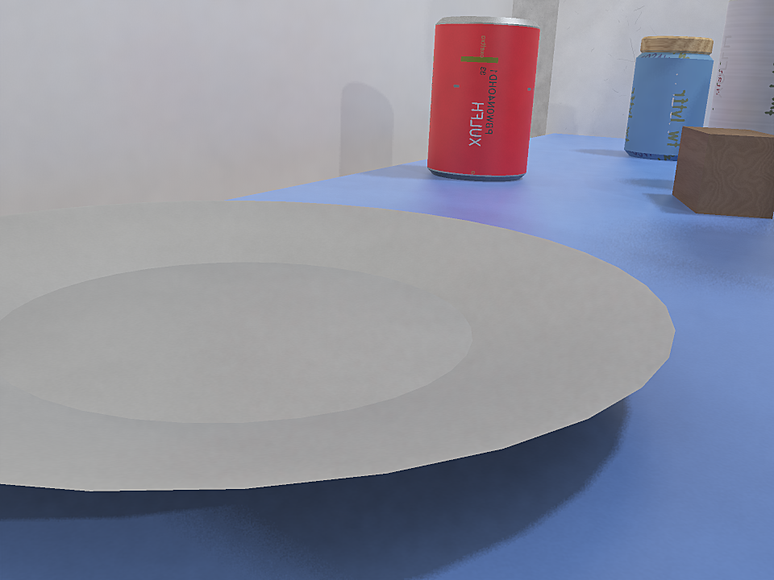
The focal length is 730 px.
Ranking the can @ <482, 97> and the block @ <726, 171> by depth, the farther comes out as the can.
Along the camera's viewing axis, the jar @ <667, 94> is 71cm out.
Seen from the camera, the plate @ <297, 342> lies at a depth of 19cm.
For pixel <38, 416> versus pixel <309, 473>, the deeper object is pixel <38, 416>.
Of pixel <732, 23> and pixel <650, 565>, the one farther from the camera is pixel <732, 23>.
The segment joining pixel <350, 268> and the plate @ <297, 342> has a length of 7cm.
